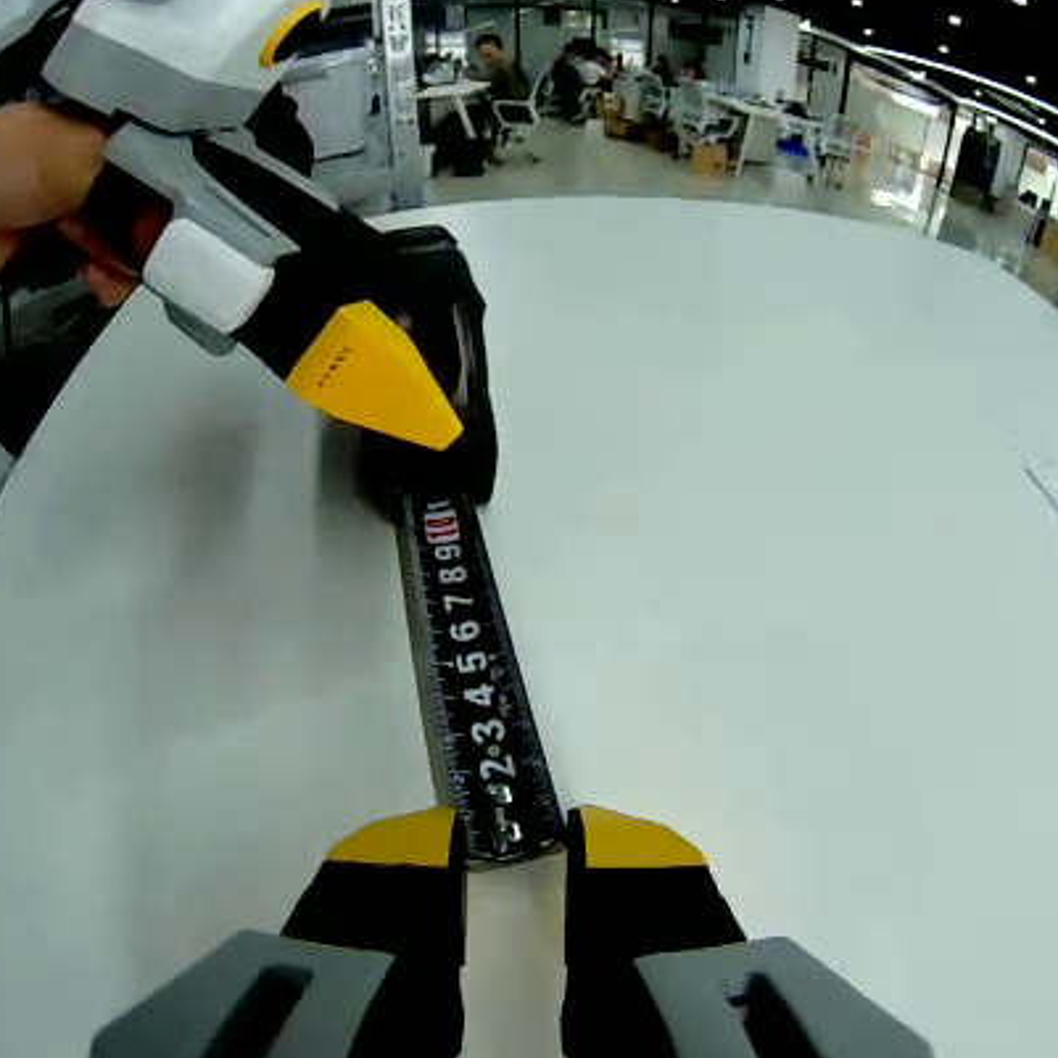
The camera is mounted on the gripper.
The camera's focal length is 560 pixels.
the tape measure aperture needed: 1.0 inches.
